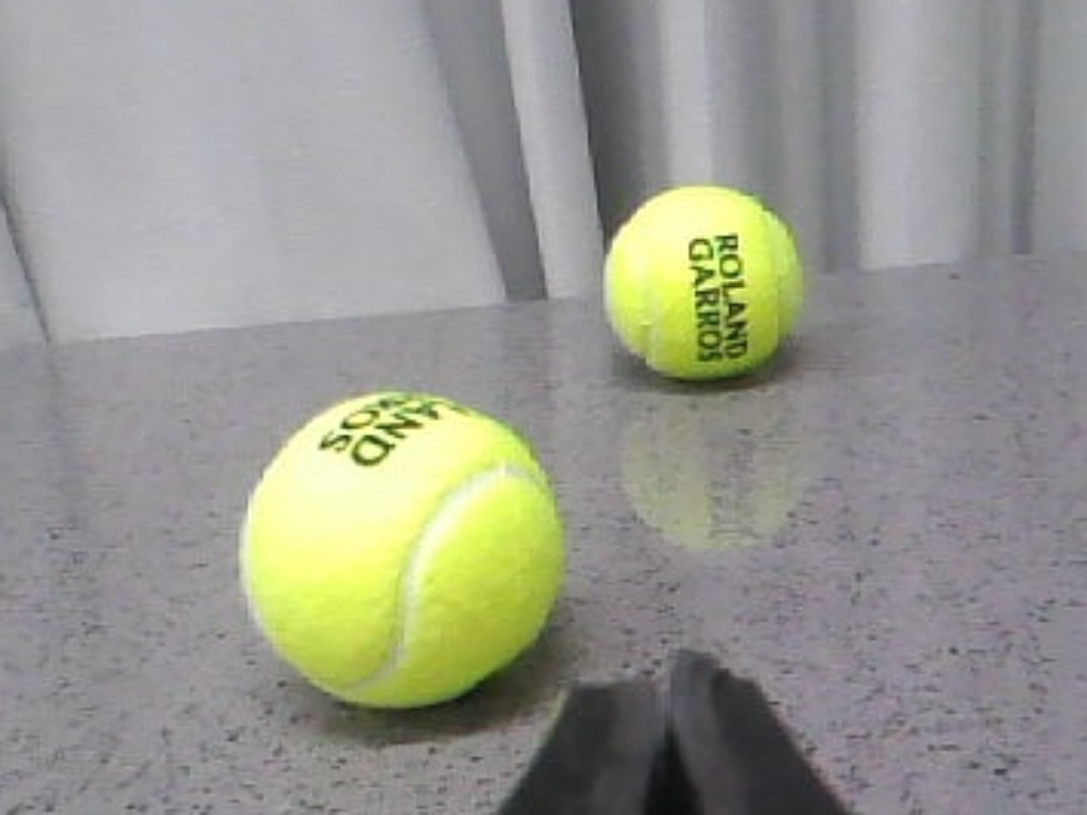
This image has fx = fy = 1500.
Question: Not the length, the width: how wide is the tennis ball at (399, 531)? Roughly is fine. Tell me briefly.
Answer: Close to 7 cm.

